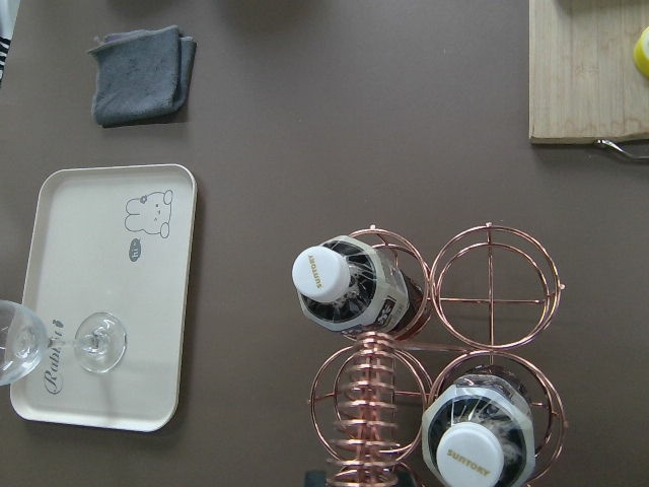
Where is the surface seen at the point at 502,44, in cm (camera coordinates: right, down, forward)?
(19.5, -22.2, 51.7)

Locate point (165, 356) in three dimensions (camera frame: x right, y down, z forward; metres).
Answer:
(-0.181, 0.125, 0.536)

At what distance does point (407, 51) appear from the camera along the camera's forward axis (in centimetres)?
54.1

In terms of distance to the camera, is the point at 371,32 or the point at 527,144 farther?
the point at 371,32

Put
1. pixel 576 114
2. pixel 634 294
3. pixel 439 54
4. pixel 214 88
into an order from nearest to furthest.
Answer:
1. pixel 634 294
2. pixel 576 114
3. pixel 439 54
4. pixel 214 88

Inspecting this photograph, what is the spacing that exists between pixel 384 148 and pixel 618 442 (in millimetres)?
363

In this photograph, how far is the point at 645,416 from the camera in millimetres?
423

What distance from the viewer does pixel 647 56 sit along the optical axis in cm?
44.9

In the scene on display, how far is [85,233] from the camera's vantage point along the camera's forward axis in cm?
59.1

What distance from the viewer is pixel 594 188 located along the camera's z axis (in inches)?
18.43

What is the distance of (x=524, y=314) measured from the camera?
18.17 inches

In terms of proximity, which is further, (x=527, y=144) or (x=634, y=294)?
(x=527, y=144)

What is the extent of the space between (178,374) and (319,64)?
39.5cm

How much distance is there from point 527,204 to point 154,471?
49.0 cm

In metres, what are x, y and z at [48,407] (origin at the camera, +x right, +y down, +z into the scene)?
(-0.328, 0.191, 0.558)

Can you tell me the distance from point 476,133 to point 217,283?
0.331m

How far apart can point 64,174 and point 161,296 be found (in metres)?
0.219

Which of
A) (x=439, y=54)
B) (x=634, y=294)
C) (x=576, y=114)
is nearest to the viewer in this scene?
(x=634, y=294)

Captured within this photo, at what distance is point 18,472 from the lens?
0.553 m

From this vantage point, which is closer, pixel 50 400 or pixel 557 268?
pixel 557 268

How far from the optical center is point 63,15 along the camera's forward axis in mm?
671

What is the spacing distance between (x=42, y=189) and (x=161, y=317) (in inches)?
9.52

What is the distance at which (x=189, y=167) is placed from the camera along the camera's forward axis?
0.578 m
